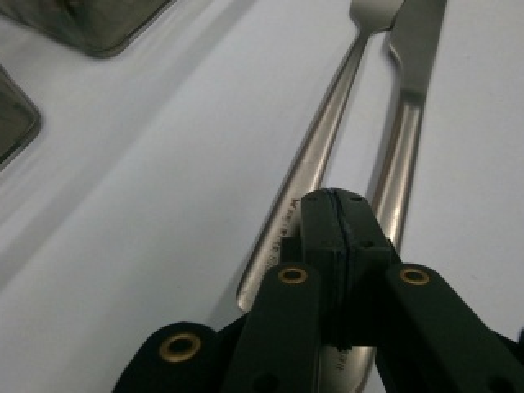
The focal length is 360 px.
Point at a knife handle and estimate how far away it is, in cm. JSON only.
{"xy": [392, 192], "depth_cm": 12.7}
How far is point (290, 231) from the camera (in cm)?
11.1
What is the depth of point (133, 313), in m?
0.104
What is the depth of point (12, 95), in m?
0.111
